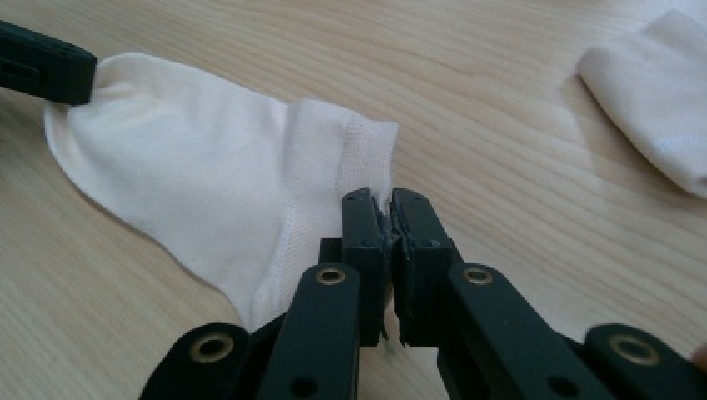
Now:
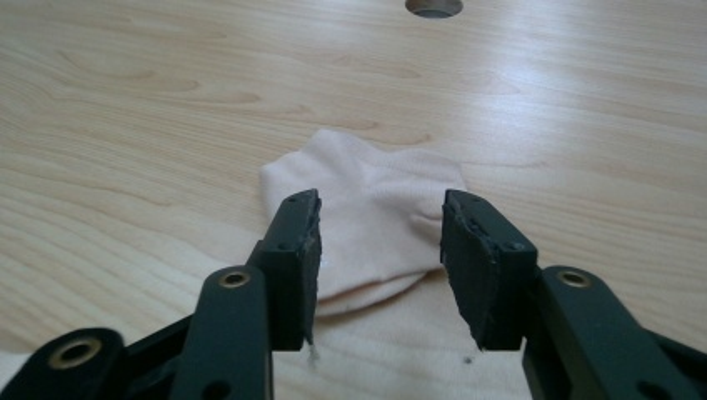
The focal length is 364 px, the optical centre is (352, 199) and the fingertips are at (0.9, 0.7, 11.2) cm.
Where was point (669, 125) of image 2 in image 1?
out of view
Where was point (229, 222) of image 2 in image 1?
[546, 100]
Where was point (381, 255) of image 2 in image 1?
out of view
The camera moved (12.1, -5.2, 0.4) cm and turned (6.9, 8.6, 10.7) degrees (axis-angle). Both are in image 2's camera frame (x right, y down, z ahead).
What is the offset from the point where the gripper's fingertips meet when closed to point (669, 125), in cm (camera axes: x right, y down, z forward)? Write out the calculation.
Same point in image 1: out of view, so can't triangulate
Depth ≈ 21.7 cm
Right of the camera ≈ 19.1 cm
Down from the camera ≈ -4.5 cm
Offset = (right, down, depth) - fingertips = (19.1, -4.5, 21.7) - (0.9, 0.7, 11.2) = (18.2, -5.2, 10.5) cm
Would closing now pinch that exact spot? no
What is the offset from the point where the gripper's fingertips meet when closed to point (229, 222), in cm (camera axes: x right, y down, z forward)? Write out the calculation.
Same point in image 1: (546, 100)
Lens distortion: small
Without the rotation = (546, 100) rotated by (-6.9, -8.6, -10.7) degrees = (461, 124)
Shift in x = 461 - 229 = 232 px
Pixels from centre = 461 - 352 = 109 px
Depth = (focal length · move right - pixels from centre · move ahead) / shift = (364 · 12.1 - 109 · 0.4) / 232 = (4404.4 - 43.6) / 232 = 4360.8 / 232 = 18.8 cm
Right of the camera = (x - centre x) · depth / focal length = (229 - 352) · 18.8 / 364 = -6.4 cm
Down from the camera = (y - centre y) · depth / focal length = (222 - 199) · 18.8 / 364 = 1.2 cm
Offset = (right, down, depth) - fingertips = (-6.4, 1.2, 18.8) - (0.9, 0.7, 11.2) = (-7.3, 0.5, 7.6) cm
Would closing now pinch that exact spot? no
